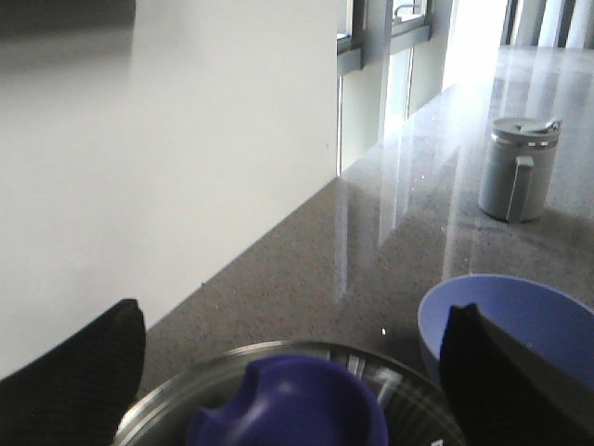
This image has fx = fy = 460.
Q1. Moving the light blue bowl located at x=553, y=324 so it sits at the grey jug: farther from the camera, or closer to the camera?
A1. Farther.

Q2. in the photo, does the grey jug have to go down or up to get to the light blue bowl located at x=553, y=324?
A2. Down.

